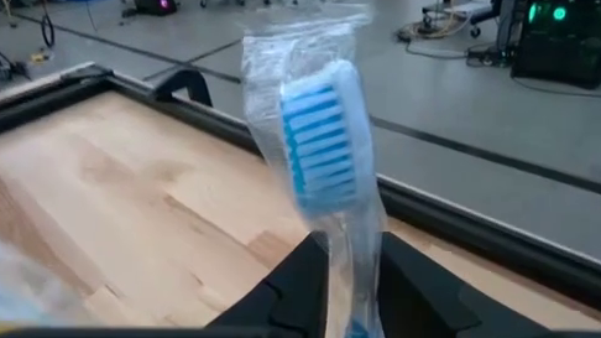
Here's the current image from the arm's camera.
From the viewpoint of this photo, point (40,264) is 13.1in away.
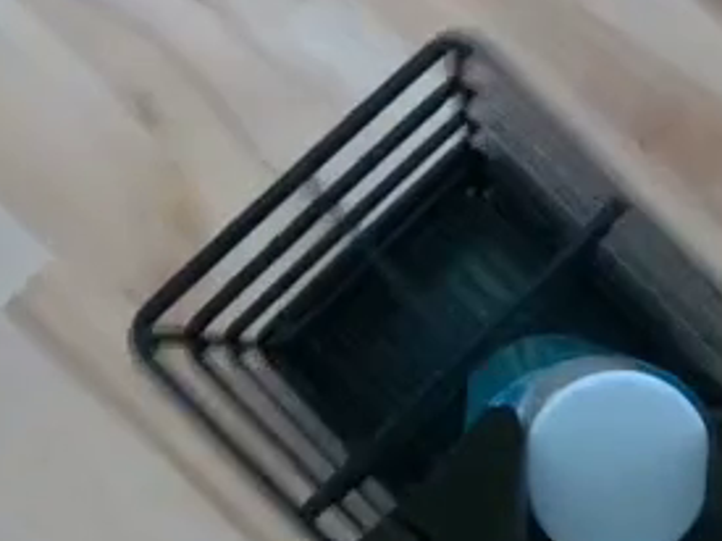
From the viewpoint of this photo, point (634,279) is 8.9in away.
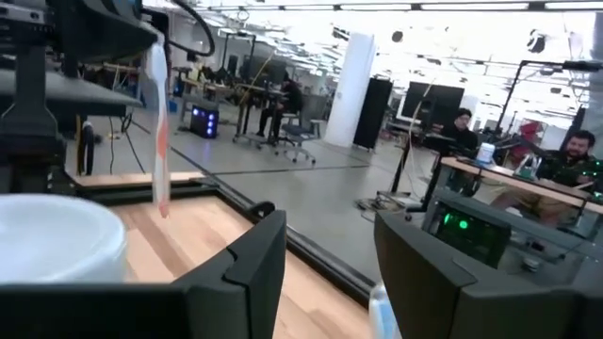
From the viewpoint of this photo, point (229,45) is 214.6in away.
